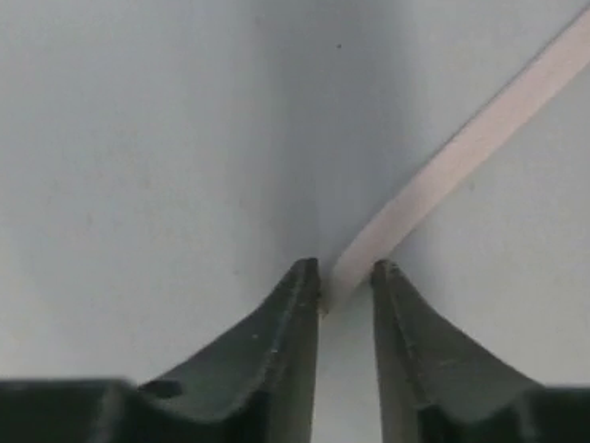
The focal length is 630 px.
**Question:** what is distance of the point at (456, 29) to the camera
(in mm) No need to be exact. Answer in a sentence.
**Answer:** I'd say 136 mm.

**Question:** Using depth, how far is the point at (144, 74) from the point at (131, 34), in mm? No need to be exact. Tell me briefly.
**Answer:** approx 10 mm

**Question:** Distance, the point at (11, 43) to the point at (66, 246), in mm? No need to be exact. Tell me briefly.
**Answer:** About 52 mm.

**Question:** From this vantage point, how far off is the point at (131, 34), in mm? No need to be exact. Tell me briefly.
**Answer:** Depth: 148 mm.

